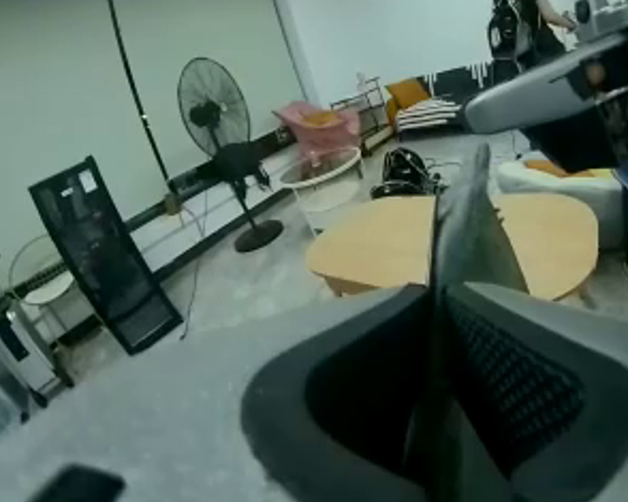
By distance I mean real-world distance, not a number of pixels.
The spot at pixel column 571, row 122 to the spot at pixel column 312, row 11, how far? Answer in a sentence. Taking depth into account, the spot at pixel column 571, row 122 and the spot at pixel column 312, row 11 are 4.09 m apart.
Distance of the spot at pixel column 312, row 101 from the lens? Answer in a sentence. The distance from the camera to the spot at pixel column 312, row 101 is 3.66 m.
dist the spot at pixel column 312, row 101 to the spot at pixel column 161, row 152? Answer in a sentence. In the real scene, the spot at pixel column 312, row 101 and the spot at pixel column 161, row 152 are separated by 1.80 m, point to point.
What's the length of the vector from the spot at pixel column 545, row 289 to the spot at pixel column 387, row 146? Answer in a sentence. The 3D distance between the spot at pixel column 545, row 289 and the spot at pixel column 387, row 146 comes to 3.28 m.
